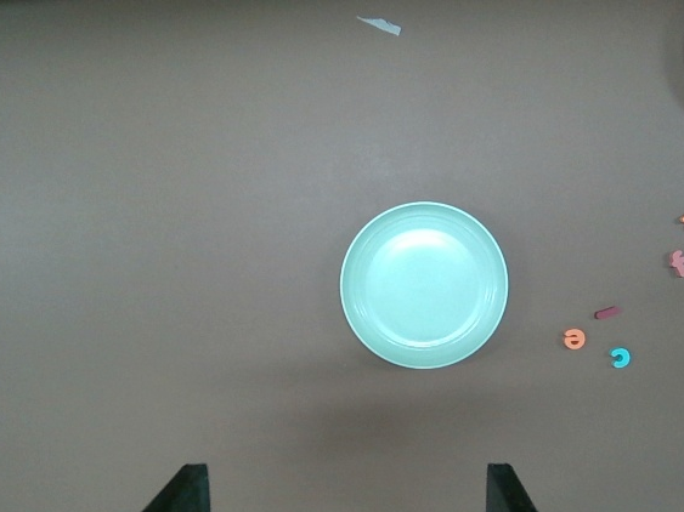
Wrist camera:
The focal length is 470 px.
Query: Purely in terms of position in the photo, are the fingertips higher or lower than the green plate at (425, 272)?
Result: lower
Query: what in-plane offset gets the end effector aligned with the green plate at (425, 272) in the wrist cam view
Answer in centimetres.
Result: right: 6.6 / up: 5.6
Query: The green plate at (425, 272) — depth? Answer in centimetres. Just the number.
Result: 57.0
